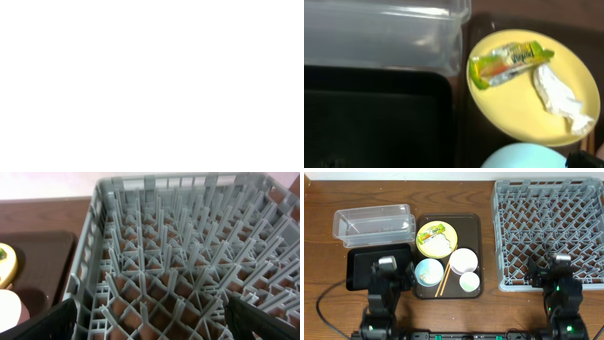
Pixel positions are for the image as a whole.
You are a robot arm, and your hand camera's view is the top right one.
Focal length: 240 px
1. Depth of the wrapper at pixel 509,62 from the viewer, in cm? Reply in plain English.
From the viewpoint of this photo, the wrapper at pixel 509,62 is 33.7 cm away.
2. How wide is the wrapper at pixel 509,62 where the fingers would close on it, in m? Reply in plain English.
To grasp the wrapper at pixel 509,62, the gripper must open about 0.049 m.
